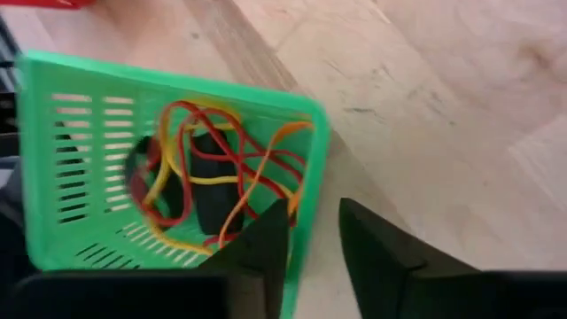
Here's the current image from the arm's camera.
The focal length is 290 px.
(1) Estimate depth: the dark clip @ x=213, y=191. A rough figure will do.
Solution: 0.14 m
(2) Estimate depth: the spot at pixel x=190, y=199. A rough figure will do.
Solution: 0.15 m
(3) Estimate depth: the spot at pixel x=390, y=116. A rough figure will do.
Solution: 0.12 m
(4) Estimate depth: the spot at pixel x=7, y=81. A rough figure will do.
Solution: 0.24 m
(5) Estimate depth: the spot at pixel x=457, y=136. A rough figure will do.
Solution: 0.11 m
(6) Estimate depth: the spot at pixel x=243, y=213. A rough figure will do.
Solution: 0.14 m
